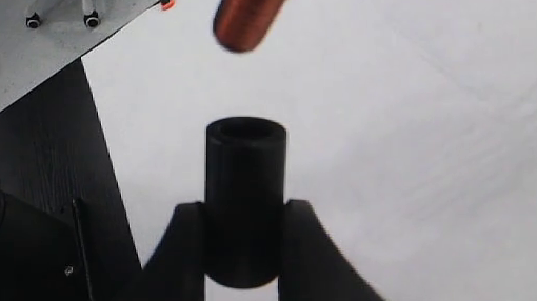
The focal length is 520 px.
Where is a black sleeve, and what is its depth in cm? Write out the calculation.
Location: (244, 162)
Opposite edges: (243, 288), (246, 117)
Size in pixels = √((246 - 243)² + (288 - 117)²) = 171 px
Actual size ≈ 3.8 cm
Distance from the camera = focal length · actual size / size in pixels = 520 · 3.8 / 171 = 11.6 cm
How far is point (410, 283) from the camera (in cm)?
35.1
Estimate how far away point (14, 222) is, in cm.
43.9
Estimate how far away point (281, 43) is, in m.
0.534
